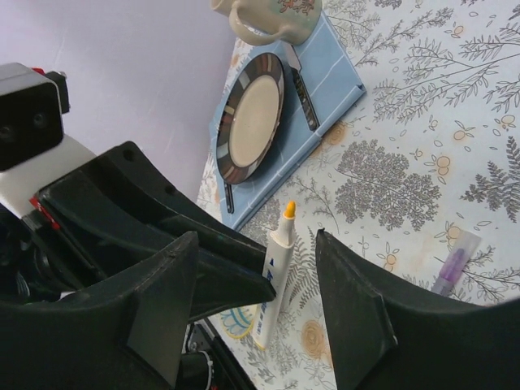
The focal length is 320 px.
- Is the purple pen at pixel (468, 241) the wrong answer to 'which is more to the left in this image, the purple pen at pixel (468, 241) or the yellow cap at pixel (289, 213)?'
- yes
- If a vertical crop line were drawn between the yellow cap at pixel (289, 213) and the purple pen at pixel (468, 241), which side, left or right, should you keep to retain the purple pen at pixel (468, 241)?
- right
